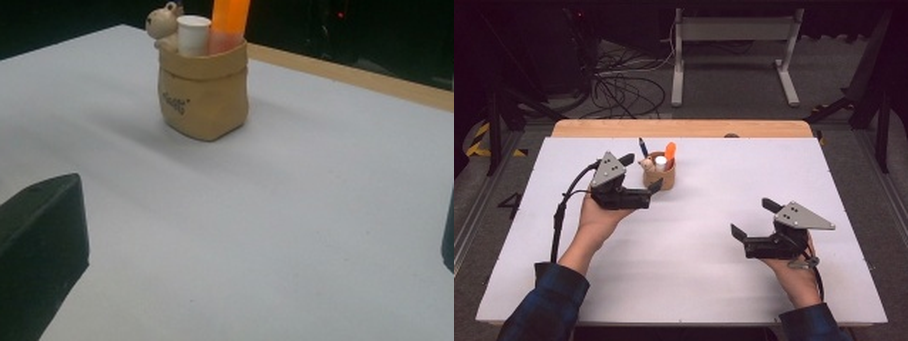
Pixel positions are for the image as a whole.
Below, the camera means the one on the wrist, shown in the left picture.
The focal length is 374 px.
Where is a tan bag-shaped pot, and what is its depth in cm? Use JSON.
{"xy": [201, 96], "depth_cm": 30.3}
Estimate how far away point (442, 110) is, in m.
0.402
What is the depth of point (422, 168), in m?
0.289
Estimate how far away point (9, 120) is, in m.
0.372
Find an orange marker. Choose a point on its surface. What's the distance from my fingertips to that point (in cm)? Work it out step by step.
Where the fingertips would meet: at (254, 184), depth ≈ 11.2 cm
Orange marker: at (230, 9), depth ≈ 28.1 cm
Forward = object depth - fingertip depth = 28.1 - 11.2 = 16.9 cm
Right of the fingertips ≈ -0.4 cm
Down from the fingertips ≈ -12.2 cm
Total distance = sqrt(forward^2 + right^2 + down^2) = sqrt(16.9^2 + (-0.4)^2 + (-12.2)^2) = 20.8 cm
